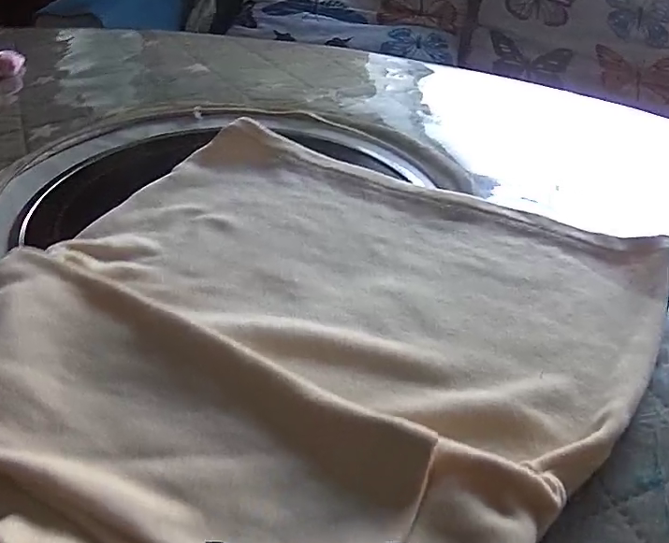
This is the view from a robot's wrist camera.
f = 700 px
**Determine whether the spot at pixel x=350, y=165 is positioned farther from the camera than the cream garment near x=265, y=379. Return a boolean.**
true

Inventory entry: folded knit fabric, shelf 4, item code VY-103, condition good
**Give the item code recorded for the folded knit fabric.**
The item code is VY-103.

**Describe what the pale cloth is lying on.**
The pale cloth is lying on a table, partly covering a dark round piece with a light rim.

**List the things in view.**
Cream cloth, shiny tabletop, dark round piece with a light rim, butterfly-print fabric, small pink object

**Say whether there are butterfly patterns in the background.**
Yes, there are butterfly patterns on the fabric in the background.

**What's the camera's distance to the spot at pixel x=178, y=437?**
22.2 centimeters

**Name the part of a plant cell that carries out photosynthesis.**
The chloroplast

